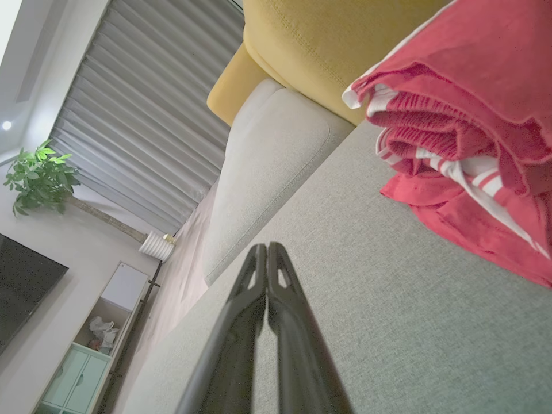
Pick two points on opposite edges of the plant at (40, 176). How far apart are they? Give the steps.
Real span ≈ 67.6 cm
Endpoints: (32, 152), (51, 209)
Span in pixels = √((51 - 32)² + (209 - 152)²) = 60 px
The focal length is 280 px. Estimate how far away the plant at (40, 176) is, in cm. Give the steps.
Depth = focal length × real span / span in pixels = 280 × 67.6 / 60 = 315.5 cm
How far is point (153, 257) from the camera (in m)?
3.80
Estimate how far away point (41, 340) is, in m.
2.33
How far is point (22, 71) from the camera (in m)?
2.98
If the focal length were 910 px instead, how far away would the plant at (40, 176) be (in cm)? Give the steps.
Depth = focal length × real span / span in pixels = 910 × 67.6 / 60 = 1025.3 cm
